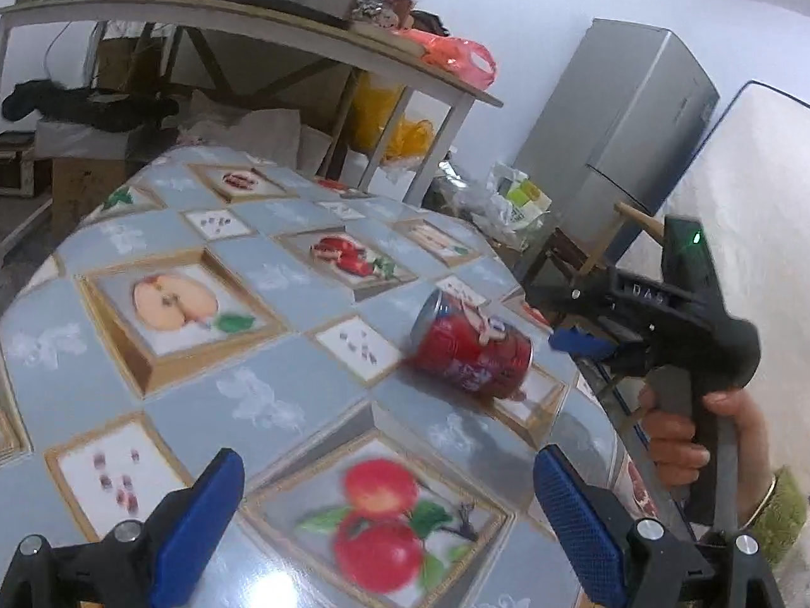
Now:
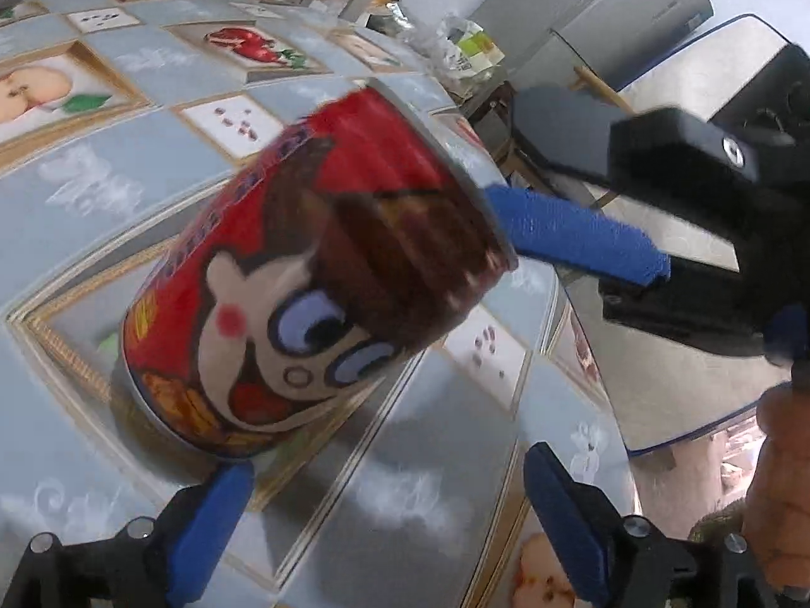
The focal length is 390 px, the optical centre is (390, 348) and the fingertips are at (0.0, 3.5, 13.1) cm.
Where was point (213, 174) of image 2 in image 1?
[353, 397]
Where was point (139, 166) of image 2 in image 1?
[296, 390]
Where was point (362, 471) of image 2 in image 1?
[475, 604]
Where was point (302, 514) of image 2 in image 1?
out of view
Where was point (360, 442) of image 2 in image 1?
[473, 583]
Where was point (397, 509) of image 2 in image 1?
out of view
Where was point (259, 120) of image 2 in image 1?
[374, 342]
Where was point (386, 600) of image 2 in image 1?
out of view
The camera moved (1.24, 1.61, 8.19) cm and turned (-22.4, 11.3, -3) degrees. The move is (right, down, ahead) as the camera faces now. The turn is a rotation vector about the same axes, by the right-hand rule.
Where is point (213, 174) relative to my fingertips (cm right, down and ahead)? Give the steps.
Match in image 1: (353, 397)
Lens distortion: too large to triangulate
Depth by eye ≈ 16.7 cm
Right of the camera ≈ -8.9 cm
Down from the camera ≈ -8.7 cm
From the fingertips = (right, down, depth) − fingertips = (-8.9, -8.7, 16.7) − (0.0, 3.5, 13.1) = (-8.9, -12.2, 3.6) cm
Between the fingers? no
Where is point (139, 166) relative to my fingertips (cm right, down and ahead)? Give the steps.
Match in image 1: (296, 390)
Lens distortion: too large to triangulate
Depth by eye ≈ 14.2 cm
Right of the camera ≈ -12.0 cm
Down from the camera ≈ -8.7 cm
From the fingertips = (right, down, depth) − fingertips = (-12.0, -8.7, 14.2) − (0.0, 3.5, 13.1) = (-12.0, -12.2, 1.1) cm
Between the fingers? no
